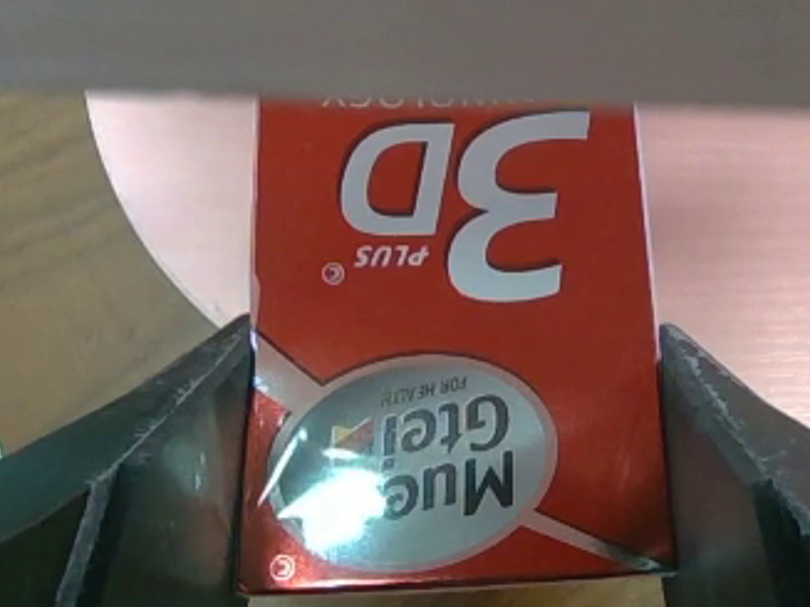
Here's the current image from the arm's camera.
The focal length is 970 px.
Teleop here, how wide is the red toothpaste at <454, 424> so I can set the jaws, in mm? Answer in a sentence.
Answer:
The red toothpaste at <454, 424> measures 54 millimeters across.
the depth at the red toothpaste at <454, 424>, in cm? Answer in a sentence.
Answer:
The red toothpaste at <454, 424> is at a depth of 12.6 centimeters.
